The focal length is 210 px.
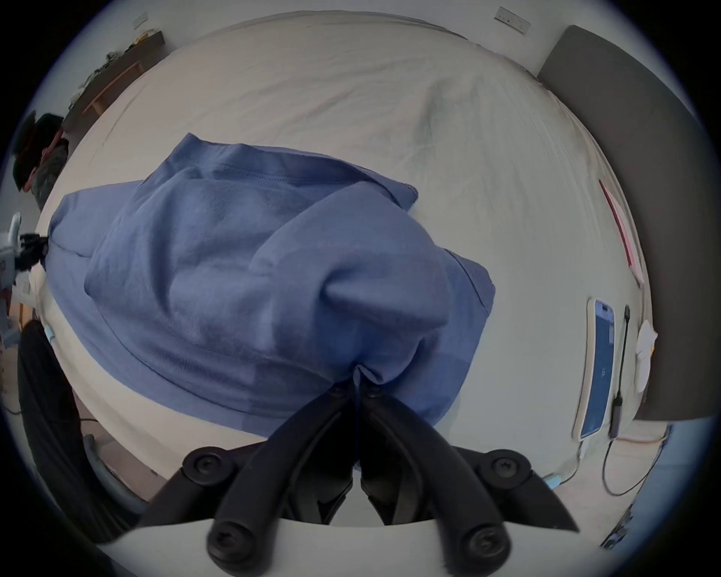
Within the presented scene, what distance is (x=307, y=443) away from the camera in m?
0.057

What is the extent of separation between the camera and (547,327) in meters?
0.152

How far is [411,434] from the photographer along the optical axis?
61 millimetres

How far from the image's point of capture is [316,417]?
71 mm

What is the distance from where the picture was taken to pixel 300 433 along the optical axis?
0.200 ft

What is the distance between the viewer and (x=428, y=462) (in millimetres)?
48
